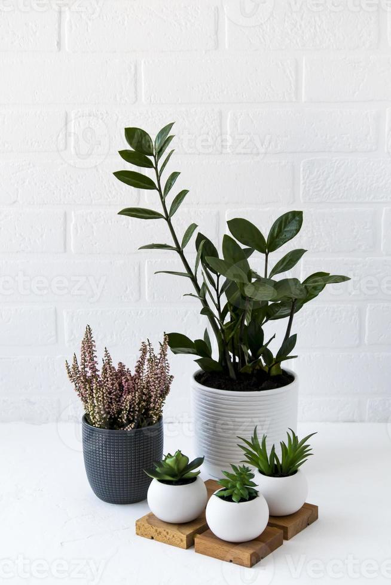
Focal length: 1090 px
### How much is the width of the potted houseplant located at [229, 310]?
approx. 1 foot

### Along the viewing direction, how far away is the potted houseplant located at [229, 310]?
approx. 5 feet

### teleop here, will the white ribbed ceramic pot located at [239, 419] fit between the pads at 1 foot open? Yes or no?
yes

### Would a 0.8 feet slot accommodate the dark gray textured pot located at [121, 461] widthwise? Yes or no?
yes

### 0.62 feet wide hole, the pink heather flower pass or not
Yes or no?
yes

